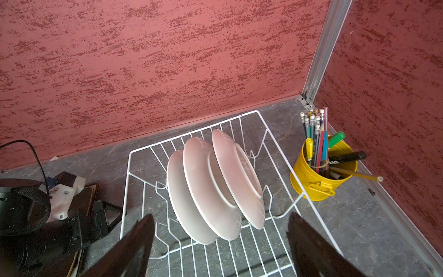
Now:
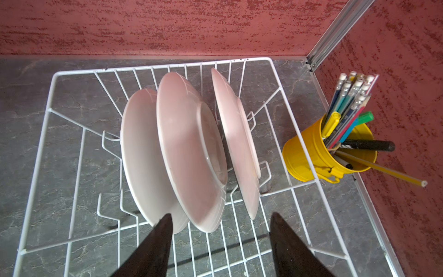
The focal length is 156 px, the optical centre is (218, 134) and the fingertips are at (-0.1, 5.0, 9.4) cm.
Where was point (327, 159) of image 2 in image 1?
[314, 175]
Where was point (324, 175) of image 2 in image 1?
[322, 189]
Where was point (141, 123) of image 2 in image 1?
[177, 172]
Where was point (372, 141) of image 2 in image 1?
[350, 153]
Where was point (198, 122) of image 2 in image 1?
[209, 165]
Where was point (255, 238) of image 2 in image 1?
[274, 257]
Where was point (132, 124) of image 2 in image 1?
[172, 172]
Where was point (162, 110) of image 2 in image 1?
[186, 162]
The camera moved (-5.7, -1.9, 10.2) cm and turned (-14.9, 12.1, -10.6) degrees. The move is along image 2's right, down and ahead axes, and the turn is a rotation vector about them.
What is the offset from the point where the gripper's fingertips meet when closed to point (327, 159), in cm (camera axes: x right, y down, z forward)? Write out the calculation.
Same point in image 1: (314, 175)
Lens distortion: small
Corrected for the turn = (314, 175) rotated by (14.9, -12.1, 10.6) degrees = (266, 144)
Parallax in x = 266 - 327 = -61 px
Pixels from centre = 266 - 218 = 48 px
Depth = (focal length * move right - pixels from centre * move ahead) / parallax = (156 * (-5.7) - 48 * 10.2) / (-61) = (-889.2 - 489.6) / (-61) = -1378.8 / (-61) = 22.6 cm
Right of the camera: about 15.8 cm
Down from the camera: about 3.4 cm
From the fingertips = (right, down, depth) - fingertips = (15.8, 3.4, 22.6) - (-0.1, 5.0, 9.4) = (15.9, -1.6, 13.2) cm
If I closed now, would that point be between the fingertips? no
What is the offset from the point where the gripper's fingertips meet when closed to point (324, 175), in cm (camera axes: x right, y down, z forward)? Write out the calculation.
Same point in image 1: (322, 189)
Lens distortion: small
Corrected for the turn = (322, 189) rotated by (14.9, -12.1, 10.6) degrees = (269, 156)
Parallax in x = 269 - 324 = -55 px
Pixels from centre = 269 - 218 = 51 px
Depth = (focal length * move right - pixels from centre * move ahead) / parallax = (156 * (-5.7) - 51 * 10.2) / (-55) = (-889.2 - 520.2) / (-55) = -1409.4 / (-55) = 25.6 cm
Right of the camera: about 17.5 cm
Down from the camera: about 6.3 cm
From the fingertips = (right, down, depth) - fingertips = (17.5, 6.3, 25.6) - (-0.1, 5.0, 9.4) = (17.6, 1.3, 16.2) cm
If I closed now, would that point be between the fingertips? no
